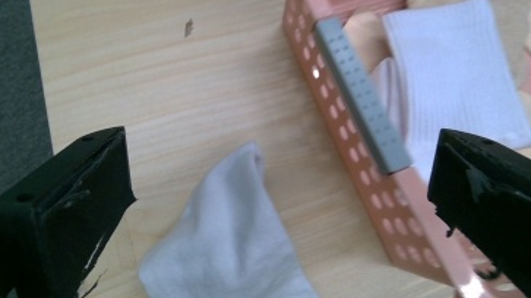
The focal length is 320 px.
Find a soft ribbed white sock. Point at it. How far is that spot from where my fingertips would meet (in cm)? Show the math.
Where the fingertips would meet: pixel (277, 143), depth ≈ 11.4 cm
Soft ribbed white sock: pixel (455, 88), depth ≈ 19.8 cm
Forward = object depth − fingertip depth = 19.8 − 11.4 = 8.4 cm
Right of the fingertips ≈ 11.9 cm
Down from the fingertips ≈ -2.9 cm
Total distance = √(forward² + right² + down²) = √(8.4² + 11.9² + (-2.9)²) = 14.9 cm
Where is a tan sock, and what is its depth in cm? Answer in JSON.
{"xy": [509, 2], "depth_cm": 23.2}
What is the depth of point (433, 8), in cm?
21.8
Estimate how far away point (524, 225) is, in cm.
6.4
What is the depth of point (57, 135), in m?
0.216
